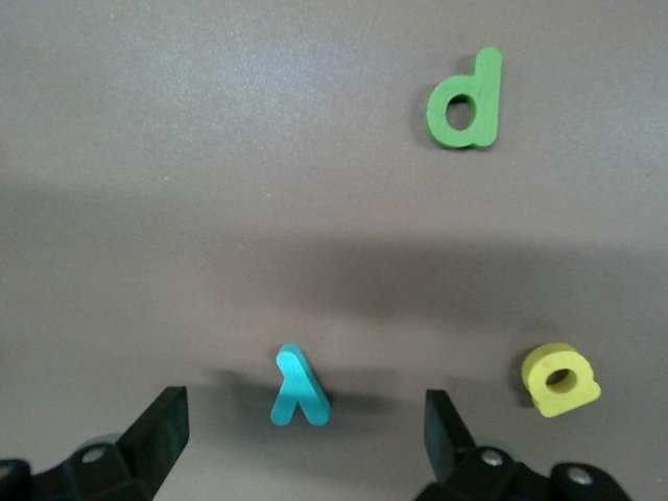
<question>depth of the surface at (390,429)</question>
<answer>17.0cm</answer>
<question>Give the depth of the surface at (284,375) relative to the camera.</question>
<answer>16.1cm</answer>
<question>How far away from the viewer does the surface at (159,113) sit?</question>
<answer>15.3cm</answer>
<question>The surface at (557,282) — depth?</question>
<answer>15.5cm</answer>
<question>Compute the depth of the surface at (349,402) in camera coordinates.</question>
<answer>16.9cm</answer>
